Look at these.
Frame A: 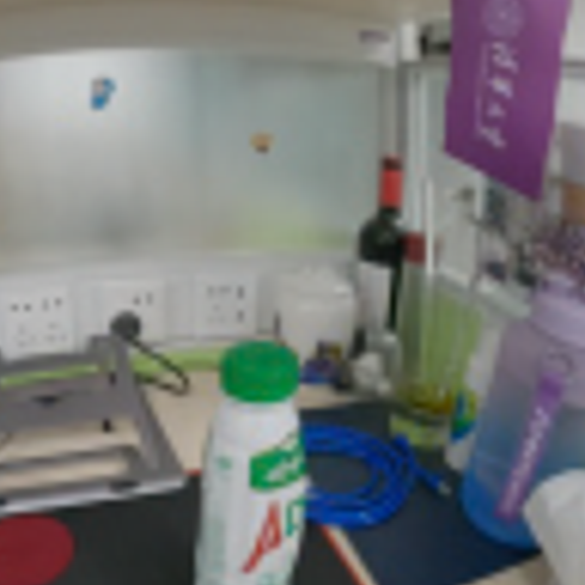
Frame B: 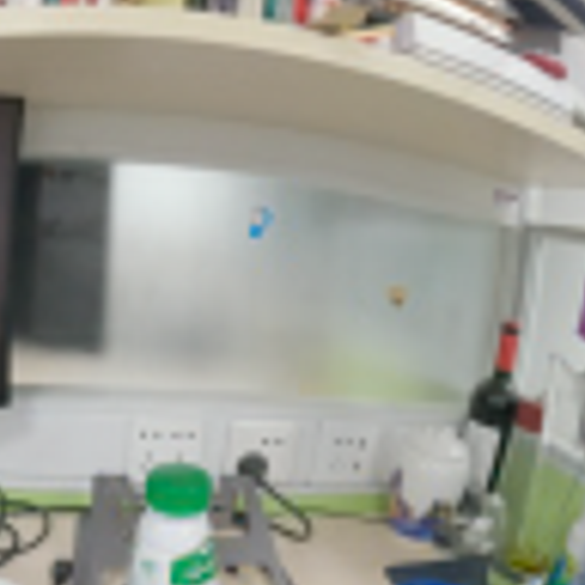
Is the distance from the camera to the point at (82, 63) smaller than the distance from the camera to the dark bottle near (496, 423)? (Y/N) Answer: Y
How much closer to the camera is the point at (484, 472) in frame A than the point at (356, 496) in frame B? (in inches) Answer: 10.2 inches
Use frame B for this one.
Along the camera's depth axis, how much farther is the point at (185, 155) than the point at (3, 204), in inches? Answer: 4.8 inches
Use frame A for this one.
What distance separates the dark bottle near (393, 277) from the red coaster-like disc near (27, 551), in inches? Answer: 20.2 inches
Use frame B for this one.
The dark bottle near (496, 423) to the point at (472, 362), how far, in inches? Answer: 4.4 inches
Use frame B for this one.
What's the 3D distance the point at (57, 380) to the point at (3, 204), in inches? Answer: 8.8 inches
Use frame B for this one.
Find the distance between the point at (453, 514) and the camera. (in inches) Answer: 23.7 inches
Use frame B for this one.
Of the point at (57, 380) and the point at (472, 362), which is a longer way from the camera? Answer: the point at (472, 362)
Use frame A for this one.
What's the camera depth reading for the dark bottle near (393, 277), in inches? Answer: 26.2 inches
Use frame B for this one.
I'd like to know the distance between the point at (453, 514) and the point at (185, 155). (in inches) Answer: 20.7 inches
